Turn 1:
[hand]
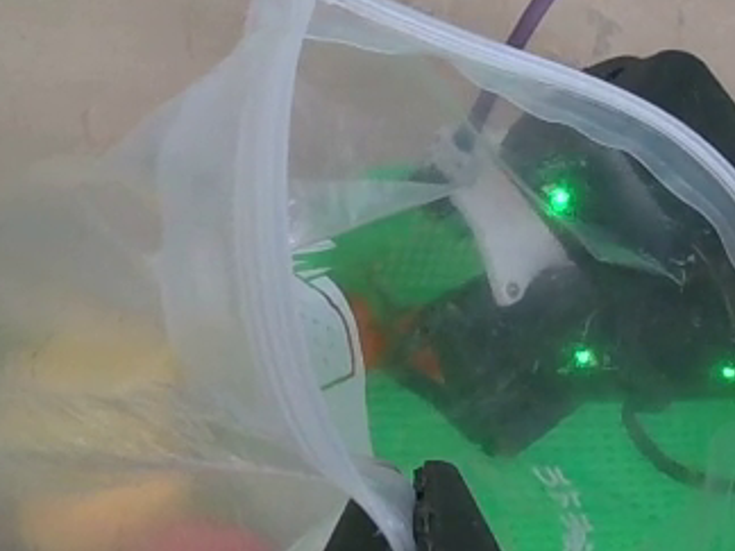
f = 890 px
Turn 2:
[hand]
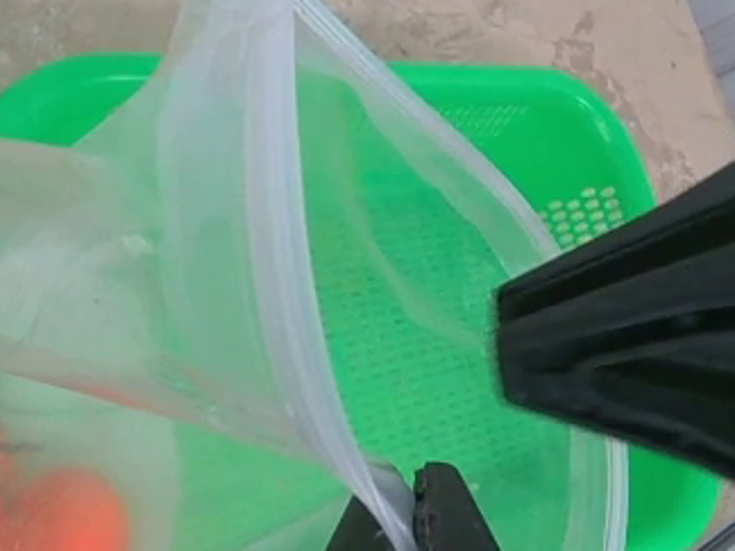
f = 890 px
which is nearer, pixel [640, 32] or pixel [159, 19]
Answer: Pixel [159, 19].
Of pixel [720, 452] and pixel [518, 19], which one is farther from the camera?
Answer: Pixel [518, 19].
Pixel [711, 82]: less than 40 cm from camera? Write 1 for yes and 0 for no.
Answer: 0
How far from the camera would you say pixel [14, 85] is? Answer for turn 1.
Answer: 44.7 cm.
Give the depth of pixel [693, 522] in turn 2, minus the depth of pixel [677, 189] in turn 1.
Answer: 29.4 cm.
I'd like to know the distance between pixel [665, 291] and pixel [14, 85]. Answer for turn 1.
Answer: 36.2 cm.
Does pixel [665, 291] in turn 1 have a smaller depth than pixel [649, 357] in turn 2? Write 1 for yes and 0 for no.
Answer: 0
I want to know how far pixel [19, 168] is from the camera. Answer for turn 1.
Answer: 43.5 cm.
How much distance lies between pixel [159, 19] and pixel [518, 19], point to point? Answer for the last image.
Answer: 28.6 cm.
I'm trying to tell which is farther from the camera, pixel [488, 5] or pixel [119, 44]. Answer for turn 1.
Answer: Pixel [488, 5].
